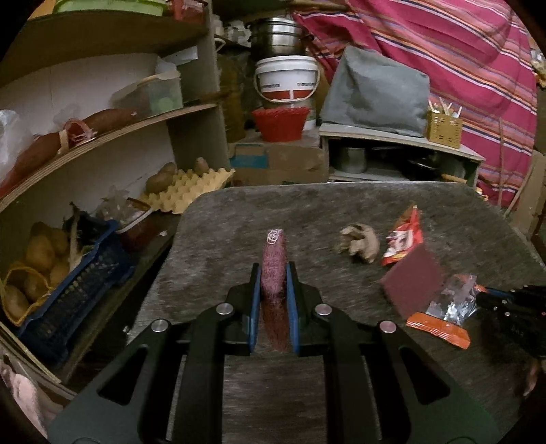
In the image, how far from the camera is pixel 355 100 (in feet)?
2.549

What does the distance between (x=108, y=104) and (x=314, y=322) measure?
758mm

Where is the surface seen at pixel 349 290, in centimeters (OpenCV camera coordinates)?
(9.1, 8.6, 23.0)

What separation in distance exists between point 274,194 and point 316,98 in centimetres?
76.4

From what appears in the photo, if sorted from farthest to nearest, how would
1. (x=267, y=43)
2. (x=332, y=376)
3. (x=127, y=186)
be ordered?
1. (x=267, y=43)
2. (x=127, y=186)
3. (x=332, y=376)

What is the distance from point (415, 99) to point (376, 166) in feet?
1.295

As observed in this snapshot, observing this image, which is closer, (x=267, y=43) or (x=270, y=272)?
(x=270, y=272)

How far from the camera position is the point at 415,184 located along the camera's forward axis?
1.418ft

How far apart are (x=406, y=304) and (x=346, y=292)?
76 mm

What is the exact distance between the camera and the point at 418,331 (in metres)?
0.165

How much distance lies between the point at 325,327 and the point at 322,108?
3.408ft

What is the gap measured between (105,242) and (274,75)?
90.9 centimetres

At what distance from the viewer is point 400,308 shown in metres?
0.184

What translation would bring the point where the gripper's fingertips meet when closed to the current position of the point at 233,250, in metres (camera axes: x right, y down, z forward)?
(-0.058, 0.013, 0.176)

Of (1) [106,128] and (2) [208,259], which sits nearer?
(2) [208,259]

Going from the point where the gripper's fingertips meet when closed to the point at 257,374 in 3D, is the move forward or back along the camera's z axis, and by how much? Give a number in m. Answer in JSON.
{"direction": "forward", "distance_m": 0.025}

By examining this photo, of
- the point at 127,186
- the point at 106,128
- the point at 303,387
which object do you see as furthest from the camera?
the point at 127,186

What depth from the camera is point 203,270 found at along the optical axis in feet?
0.901

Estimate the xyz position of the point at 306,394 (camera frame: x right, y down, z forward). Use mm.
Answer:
(29, 155, 134)

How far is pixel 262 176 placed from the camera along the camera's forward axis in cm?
78.3

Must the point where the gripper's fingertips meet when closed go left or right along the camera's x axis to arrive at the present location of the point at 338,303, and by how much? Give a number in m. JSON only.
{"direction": "right", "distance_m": 0.074}

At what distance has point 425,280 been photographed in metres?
0.195

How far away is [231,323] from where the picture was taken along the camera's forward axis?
0.230 feet

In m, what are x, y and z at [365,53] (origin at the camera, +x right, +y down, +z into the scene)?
(0.398, -0.712, 0.638)

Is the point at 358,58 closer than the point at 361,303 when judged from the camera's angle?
No

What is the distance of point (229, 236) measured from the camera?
0.333 m

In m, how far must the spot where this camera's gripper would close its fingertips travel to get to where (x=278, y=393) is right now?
0.120
